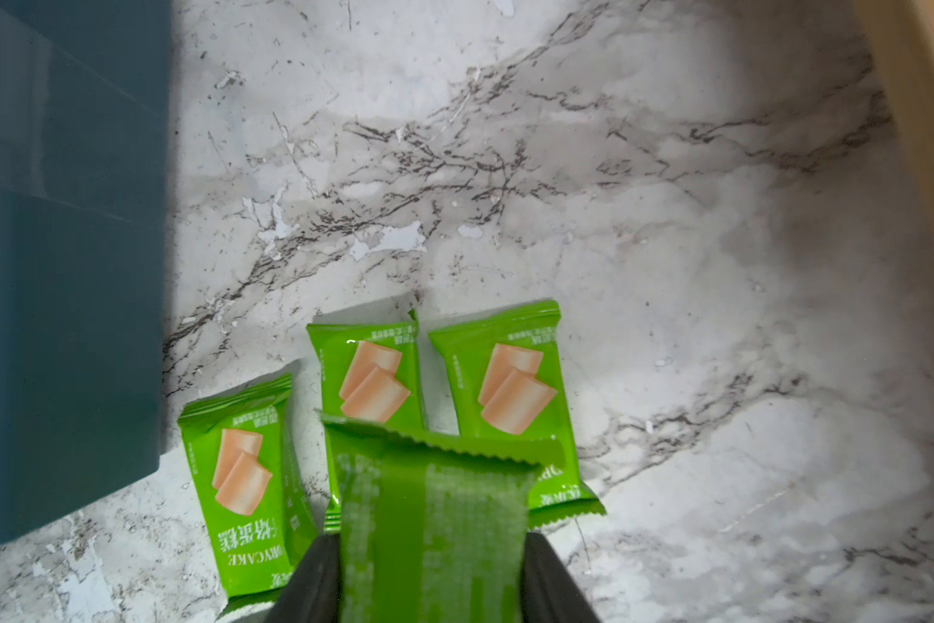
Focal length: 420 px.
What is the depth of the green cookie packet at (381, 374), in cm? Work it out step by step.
Actual size ≈ 4.0 cm
Endpoints: (320, 380), (418, 372)
Size in pixels = √((418 - 320)² + (380 - 372)²) = 98 px
Depth = focal length × actual size / size in pixels = 420 × 4.0 / 98 = 17.1 cm
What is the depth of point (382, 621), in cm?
7.7
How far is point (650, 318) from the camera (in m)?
0.172
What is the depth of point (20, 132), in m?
0.116
